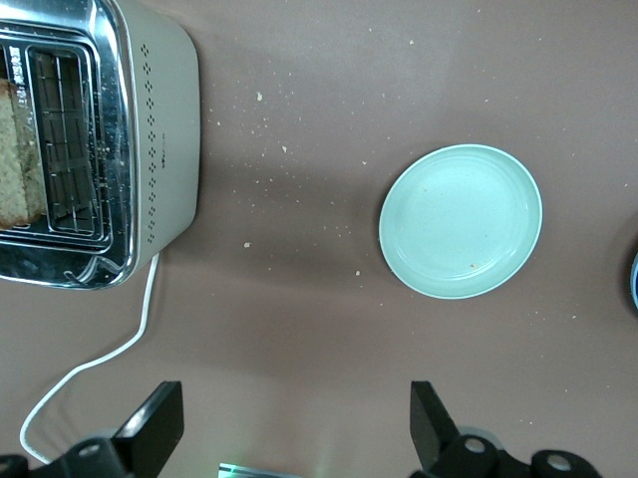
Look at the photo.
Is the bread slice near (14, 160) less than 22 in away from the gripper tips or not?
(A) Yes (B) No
A
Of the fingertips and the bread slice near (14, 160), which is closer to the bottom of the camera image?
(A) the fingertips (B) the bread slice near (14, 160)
A
